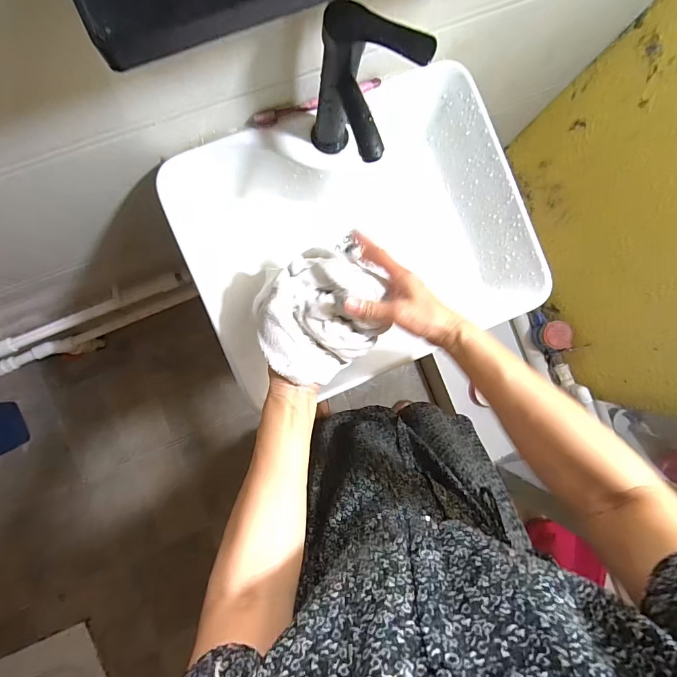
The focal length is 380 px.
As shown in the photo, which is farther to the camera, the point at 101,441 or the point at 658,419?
the point at 101,441

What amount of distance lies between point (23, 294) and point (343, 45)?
0.732 metres

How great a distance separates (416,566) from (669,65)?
35.59 inches

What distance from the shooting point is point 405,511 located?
46.2 cm

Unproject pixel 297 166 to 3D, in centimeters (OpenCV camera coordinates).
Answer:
(-5.8, -24.1, 53.1)

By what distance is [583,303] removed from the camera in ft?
3.448

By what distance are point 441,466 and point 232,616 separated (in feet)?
1.336

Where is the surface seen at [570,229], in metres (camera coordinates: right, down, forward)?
(0.615, -0.290, 1.005)

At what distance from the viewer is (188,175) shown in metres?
0.522

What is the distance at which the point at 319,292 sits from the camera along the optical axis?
1.527ft

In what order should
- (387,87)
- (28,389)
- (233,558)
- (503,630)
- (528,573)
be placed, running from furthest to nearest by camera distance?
(28,389), (387,87), (233,558), (528,573), (503,630)

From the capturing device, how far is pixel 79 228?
0.577 meters

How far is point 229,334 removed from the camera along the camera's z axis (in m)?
0.517

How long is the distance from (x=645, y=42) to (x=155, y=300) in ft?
3.780

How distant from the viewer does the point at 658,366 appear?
909mm

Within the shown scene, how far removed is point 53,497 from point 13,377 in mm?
419

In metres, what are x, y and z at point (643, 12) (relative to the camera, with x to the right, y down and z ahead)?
(0.539, -0.576, 0.670)

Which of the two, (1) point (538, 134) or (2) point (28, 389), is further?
(2) point (28, 389)

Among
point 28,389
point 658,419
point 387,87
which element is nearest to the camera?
point 387,87

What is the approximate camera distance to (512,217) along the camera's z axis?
56.3 centimetres

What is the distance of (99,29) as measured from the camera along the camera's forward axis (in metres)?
0.222

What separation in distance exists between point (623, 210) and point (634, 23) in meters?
0.340

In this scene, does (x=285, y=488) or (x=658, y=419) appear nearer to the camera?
(x=285, y=488)
